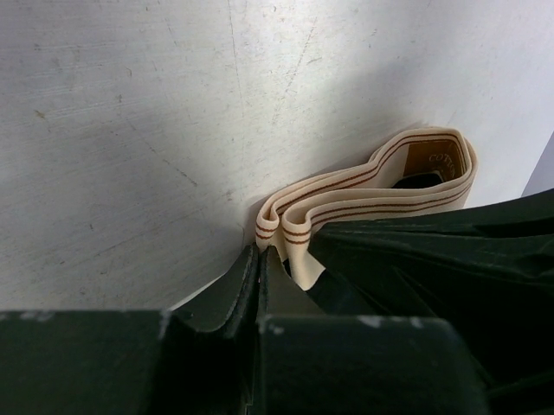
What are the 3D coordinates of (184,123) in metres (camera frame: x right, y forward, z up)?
(-0.027, 0.103, 0.027)

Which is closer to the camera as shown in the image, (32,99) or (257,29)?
(32,99)

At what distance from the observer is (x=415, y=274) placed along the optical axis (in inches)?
4.56

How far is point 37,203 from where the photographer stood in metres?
0.09

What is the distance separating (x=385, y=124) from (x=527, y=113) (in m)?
0.28

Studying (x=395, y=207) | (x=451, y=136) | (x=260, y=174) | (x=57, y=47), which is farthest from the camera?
(x=451, y=136)

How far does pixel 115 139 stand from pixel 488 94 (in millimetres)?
276

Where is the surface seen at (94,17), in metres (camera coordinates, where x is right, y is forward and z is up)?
(-0.041, 0.076, 0.044)

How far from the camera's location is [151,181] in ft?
0.34

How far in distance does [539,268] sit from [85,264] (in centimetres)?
12.9

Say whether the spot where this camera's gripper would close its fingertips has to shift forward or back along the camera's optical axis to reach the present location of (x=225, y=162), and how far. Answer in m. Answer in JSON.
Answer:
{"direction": "back", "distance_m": 0.030}

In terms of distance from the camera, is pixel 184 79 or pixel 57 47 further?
pixel 184 79

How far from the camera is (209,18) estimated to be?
3.67 inches

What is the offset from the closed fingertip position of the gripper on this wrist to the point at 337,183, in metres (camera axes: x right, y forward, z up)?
(0.033, 0.007, 0.030)

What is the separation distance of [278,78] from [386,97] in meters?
0.07

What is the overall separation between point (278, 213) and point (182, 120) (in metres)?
0.06

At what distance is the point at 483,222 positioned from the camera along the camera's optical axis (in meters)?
0.11

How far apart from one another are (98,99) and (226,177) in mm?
50

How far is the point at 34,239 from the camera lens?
89 millimetres

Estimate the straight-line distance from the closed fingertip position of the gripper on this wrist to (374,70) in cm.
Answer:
9.5

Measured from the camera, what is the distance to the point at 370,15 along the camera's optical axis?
135 millimetres

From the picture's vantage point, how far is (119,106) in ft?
0.29

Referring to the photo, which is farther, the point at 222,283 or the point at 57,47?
the point at 222,283

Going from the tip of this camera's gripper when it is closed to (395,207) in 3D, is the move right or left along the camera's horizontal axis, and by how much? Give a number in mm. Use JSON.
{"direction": "right", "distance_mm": 61}

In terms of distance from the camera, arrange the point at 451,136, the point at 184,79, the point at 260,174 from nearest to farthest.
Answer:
the point at 184,79
the point at 260,174
the point at 451,136

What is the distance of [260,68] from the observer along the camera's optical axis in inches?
4.39

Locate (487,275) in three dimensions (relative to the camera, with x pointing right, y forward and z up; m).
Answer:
(0.061, 0.097, -0.018)
